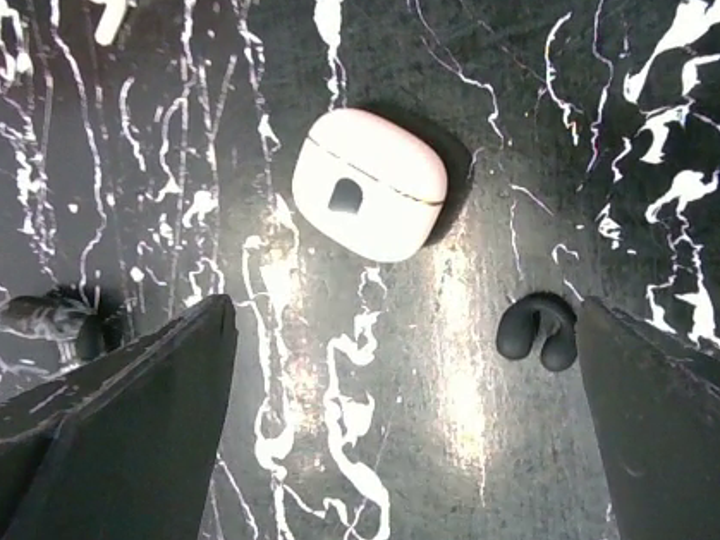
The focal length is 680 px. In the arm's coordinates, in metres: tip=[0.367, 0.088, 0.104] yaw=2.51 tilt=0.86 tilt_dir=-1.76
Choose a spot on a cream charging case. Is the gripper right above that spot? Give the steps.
Cream charging case: pixel (368, 184)
Going straight down, the gripper lands at: (520, 249)
Gap right in the picture ≈ -0.044 m
Gap up in the picture ≈ 0.023 m
Picture right, in the arm's axes = (cos(yaw), sin(yaw)) = (cos(2.51), sin(2.51)) = (-0.807, 0.590)
Picture up, in the arm's axes = (-sin(yaw), cos(yaw)) = (-0.590, -0.807)
Move = gap right × picture right + gap up × picture up = -0.044 × (-0.807, 0.590) + 0.023 × (-0.590, -0.807) = (0.022, -0.045) m
Target = tip + move = (0.367, 0.088) + (0.022, -0.045) = (0.389, 0.043) m
Length of the move = √(0.022² + (-0.045)²) = 0.050 m
Lined up (within 0.02 m)? 0.050 ≥ 0.02, so no
